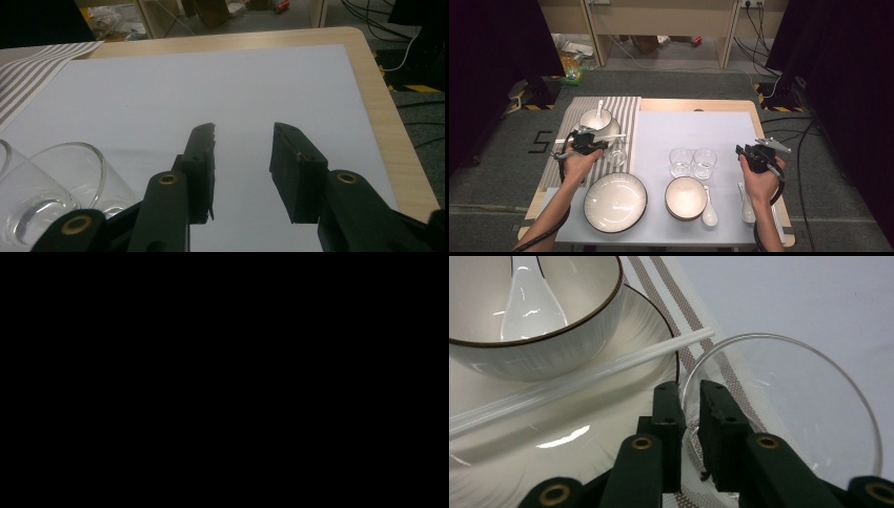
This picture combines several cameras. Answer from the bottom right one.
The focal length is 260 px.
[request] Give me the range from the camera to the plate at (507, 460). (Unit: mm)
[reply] 151 mm
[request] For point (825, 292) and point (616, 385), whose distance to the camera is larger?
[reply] Point (825, 292)
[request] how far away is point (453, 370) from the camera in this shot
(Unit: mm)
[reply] 174 mm
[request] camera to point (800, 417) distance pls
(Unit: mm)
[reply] 195 mm
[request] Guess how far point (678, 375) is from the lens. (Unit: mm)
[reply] 162 mm
